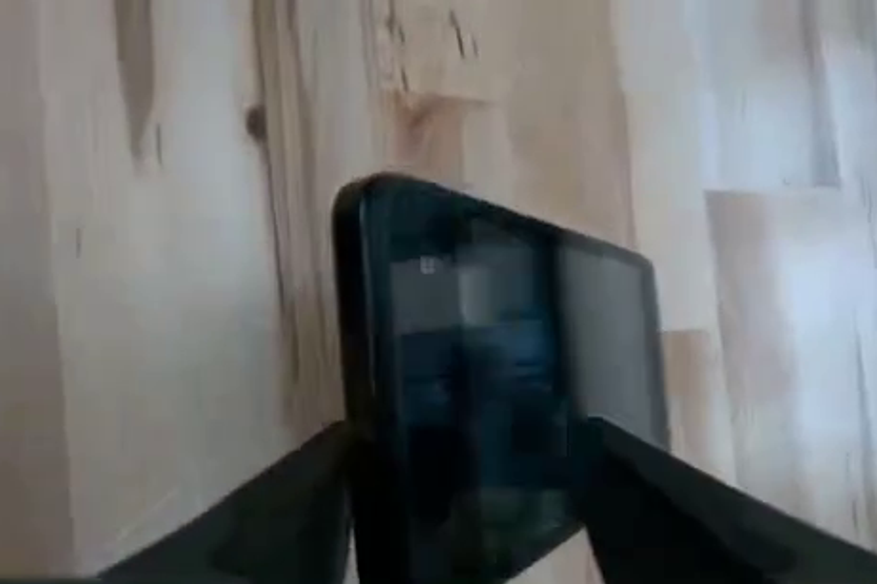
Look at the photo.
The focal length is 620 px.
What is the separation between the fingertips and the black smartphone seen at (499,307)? 2.5 cm
